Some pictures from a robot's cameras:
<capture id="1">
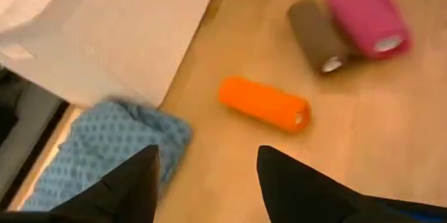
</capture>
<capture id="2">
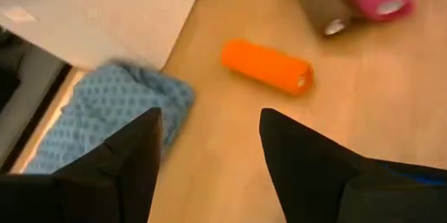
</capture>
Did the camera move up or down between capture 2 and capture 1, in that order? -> up
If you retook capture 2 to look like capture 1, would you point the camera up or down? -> up
